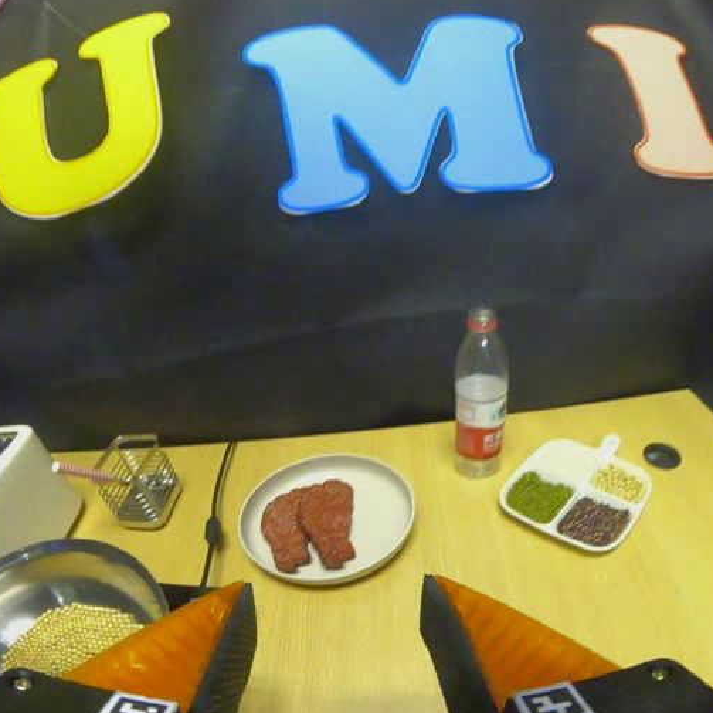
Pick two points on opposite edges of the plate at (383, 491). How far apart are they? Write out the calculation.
Real size ≈ 20.6 cm
Edges: (240, 519), (413, 519)
Size in the image = 413 - 240 = 173 px
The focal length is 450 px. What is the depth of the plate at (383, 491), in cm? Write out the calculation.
Distance from the camera = focal length * real size / size in the image = 450 * 20.6 / 173 = 53.6 cm
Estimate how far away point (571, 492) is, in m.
0.465
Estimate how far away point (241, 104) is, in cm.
42.9
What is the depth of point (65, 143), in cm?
42.2
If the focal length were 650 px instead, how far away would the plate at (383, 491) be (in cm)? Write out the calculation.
Distance from the camera = focal length * real size / size in the image = 650 * 20.6 / 173 = 77.4 cm
